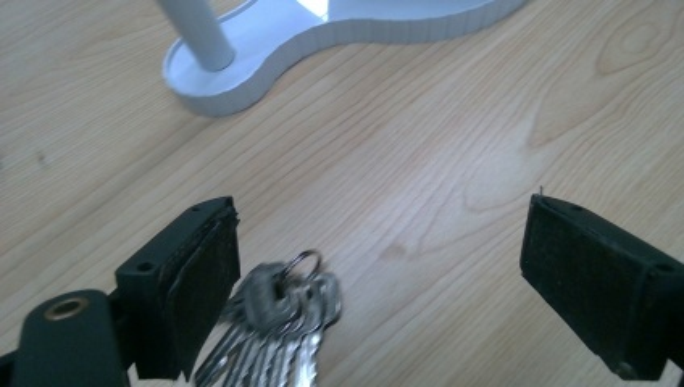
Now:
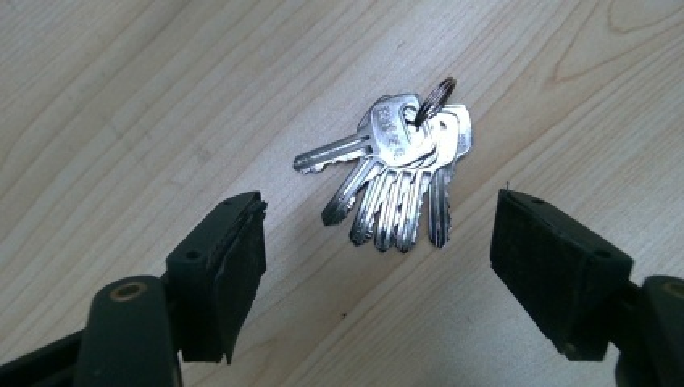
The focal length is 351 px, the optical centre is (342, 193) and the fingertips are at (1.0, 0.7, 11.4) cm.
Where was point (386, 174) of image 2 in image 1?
[255, 338]
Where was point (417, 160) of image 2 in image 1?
[284, 324]
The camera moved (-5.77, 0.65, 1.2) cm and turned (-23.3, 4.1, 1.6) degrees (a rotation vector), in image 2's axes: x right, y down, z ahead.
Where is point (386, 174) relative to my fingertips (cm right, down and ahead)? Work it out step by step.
Match in image 1: (255, 338)
Lens distortion: small
Corrected for the turn = (255, 338) rotated by (23.3, -4.1, -1.6) degrees = (237, 191)
Parallax in x = 237 − 386 = -149 px
Pixels from centre = 237 − 342 = -105 px
Depth = (focal length × move right − pixels from centre × move ahead) ÷ parallax = (351 × (-5.77) − (-105) × 1.2) ÷ (-149) = (-2025.27 − (-126)) ÷ (-149) = -1899.27 ÷ (-149) = 12.7 cm
Right of the camera = (x − centre x) × depth ÷ focal length = (386 − 342) × 12.7 ÷ 351 = 1.6 cm
Down from the camera = (y − centre y) × depth ÷ focal length = (174 − 193) × 12.7 ÷ 351 = -0.7 cm
From the fingertips = (right, down, depth) − fingertips = (1.6, -0.7, 12.7) − (1.0, 0.7, 11.4) = (0.6, -1.4, 1.3) cm
Is that point where the fingertips would close? no
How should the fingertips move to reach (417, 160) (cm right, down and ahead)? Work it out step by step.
Match in image 1: (284, 324)
Lens distortion: small
Corrected for the turn = (284, 324) rotated by (23.3, -4.1, -1.6) degrees = (264, 178)
Parallax in x = 264 − 417 = -153 px
Pixels from centre = 264 − 342 = -78 px
Depth = (focal length × move right − pixels from centre × move ahead) ÷ parallax = (351 × (-5.77) − (-78) × 1.2) ÷ (-153) = (-2025.27 − (-93.6)) ÷ (-153) = -1931.67 ÷ (-153) = 12.6 cm
Right of the camera = (x − centre x) × depth ÷ focal length = (417 − 342) × 12.6 ÷ 351 = 2.7 cm
Down from the camera = (y − centre y) × depth ÷ focal length = (160 − 193) × 12.6 ÷ 351 = -1.2 cm
From the fingertips = (right, down, depth) − fingertips = (2.7, -1.2, 12.6) − (1.0, 0.7, 11.4) = (1.7, -1.9, 1.2) cm
Is that point where the fingertips would close? no
